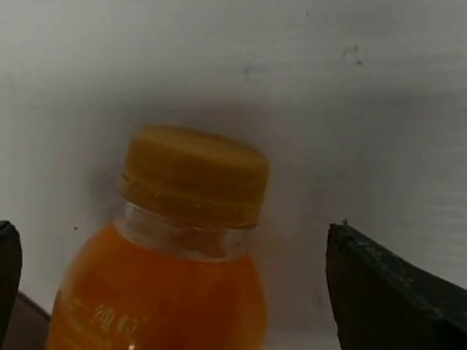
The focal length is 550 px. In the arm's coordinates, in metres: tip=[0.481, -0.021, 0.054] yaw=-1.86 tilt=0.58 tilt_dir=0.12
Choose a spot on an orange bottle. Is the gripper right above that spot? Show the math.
Orange bottle: pixel (159, 319)
Spot straight below the gripper: (170, 236)
Error right in the picture ≈ 0.003 m
Error up in the picture ≈ -0.013 m
Picture right, in the arm's axes = (cos(yaw), sin(yaw)) = (cos(-1.86), sin(-1.86)) = (-0.285, -0.958)
Picture up, in the arm's axes = (-sin(yaw), cos(yaw)) = (0.958, -0.285)
Move = error right * picture right + error up * picture up = 0.003 * (-0.285, -0.958) + (-0.013) * (0.958, -0.285) = (-0.013, 0.001) m
Target = tip + move = (0.481, -0.021) + (-0.013, 0.001) = (0.468, -0.020) m
Distance to move = sqrt((-0.013)^2 + 0.001^2) = 0.013 m
Lined up (within 0.02 m)? 0.013 < 0.02, so yes
